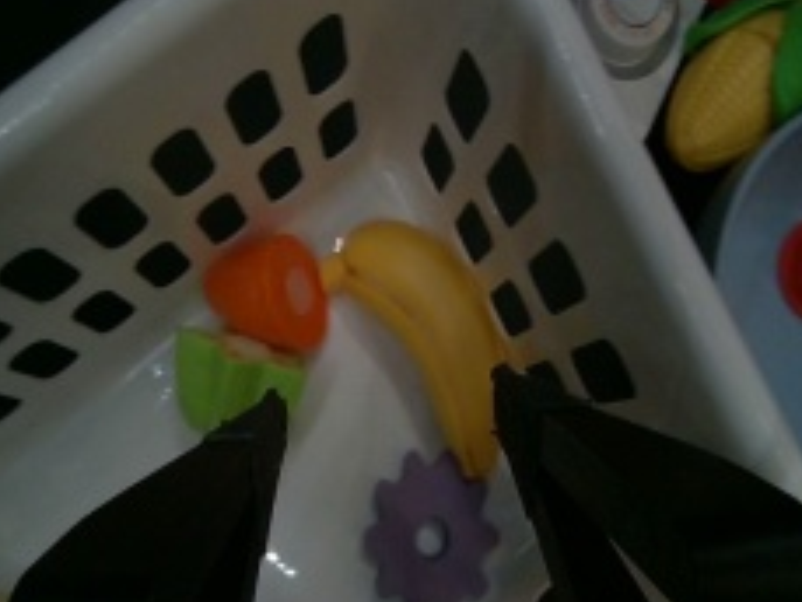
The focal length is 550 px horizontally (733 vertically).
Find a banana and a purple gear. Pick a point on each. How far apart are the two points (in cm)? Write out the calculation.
Banana: at (401, 274), depth: about 21.6 cm
Purple gear: at (429, 540), depth: about 23.1 cm
Difference across the image: about 8.4 cm
Depth difference = 23.1 - 21.6 = 1.5 cm
Distance = sqrt(difference across the image^2 + depth difference^2) = sqrt(8.4^2 + 1.5^2) = 8.5 cm
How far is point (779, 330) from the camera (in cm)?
24.4
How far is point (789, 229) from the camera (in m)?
0.245
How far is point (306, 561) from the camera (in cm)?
23.2
